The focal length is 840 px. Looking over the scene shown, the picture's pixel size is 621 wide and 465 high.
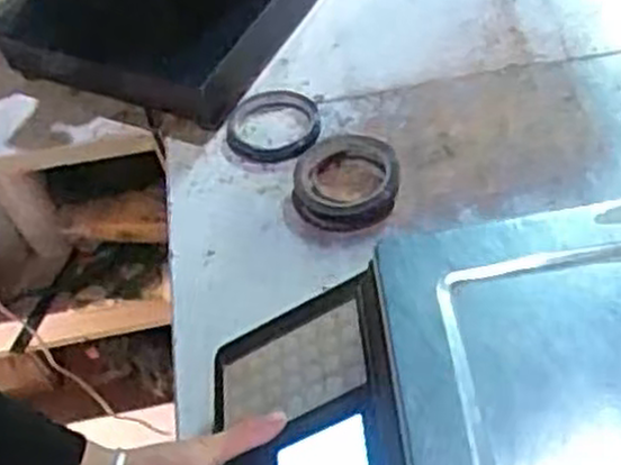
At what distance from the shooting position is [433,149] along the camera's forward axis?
2.778 feet

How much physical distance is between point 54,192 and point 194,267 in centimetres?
45.9

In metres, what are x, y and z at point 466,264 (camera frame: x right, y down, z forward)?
(0.109, 0.022, 0.575)

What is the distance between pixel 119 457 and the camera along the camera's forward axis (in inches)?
22.66

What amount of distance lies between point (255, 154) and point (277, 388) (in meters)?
0.318

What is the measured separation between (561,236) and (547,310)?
0.210 ft

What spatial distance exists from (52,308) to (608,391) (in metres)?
0.897

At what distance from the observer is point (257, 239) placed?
0.793 meters

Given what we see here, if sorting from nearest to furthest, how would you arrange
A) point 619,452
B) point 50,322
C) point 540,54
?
point 619,452
point 540,54
point 50,322

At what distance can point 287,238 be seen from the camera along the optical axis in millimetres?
793

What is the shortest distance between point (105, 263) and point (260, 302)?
59.2cm

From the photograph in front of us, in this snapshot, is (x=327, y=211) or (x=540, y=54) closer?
(x=327, y=211)

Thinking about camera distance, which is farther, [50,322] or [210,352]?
[50,322]

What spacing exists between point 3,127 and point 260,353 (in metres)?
0.445

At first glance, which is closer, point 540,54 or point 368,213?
point 368,213

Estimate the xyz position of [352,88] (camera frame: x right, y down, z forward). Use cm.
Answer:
(5.0, -15.5, 91.8)

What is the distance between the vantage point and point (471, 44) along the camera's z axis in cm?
92.2

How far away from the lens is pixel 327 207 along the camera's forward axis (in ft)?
2.652

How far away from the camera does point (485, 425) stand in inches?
19.52

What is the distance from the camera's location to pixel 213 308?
747 millimetres

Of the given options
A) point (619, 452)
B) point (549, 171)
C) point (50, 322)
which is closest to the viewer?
point (619, 452)

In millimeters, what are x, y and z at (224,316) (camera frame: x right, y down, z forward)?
(-68, 72, 738)

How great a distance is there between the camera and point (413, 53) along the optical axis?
36.63 inches
